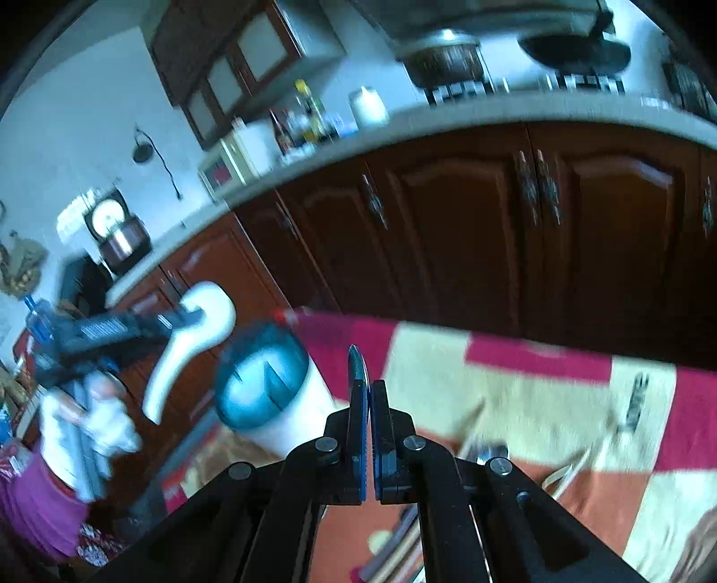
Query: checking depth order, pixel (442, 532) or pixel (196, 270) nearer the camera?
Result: Of pixel (442, 532) and pixel (196, 270), the lower depth value goes to pixel (442, 532).
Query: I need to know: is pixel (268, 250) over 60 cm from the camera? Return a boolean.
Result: True
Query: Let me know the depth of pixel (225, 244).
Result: The camera is separated from pixel (225, 244) by 112.6 cm.
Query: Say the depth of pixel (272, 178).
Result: The estimated depth of pixel (272, 178) from the camera is 82.2 cm.
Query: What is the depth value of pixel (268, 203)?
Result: Pixel (268, 203) has a depth from the camera of 94.0 cm.
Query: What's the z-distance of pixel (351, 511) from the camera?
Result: Along the camera's viewing axis, pixel (351, 511) is 23.8 cm out.
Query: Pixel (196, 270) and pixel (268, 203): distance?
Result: From pixel (196, 270) to pixel (268, 203) it is 44.4 cm.
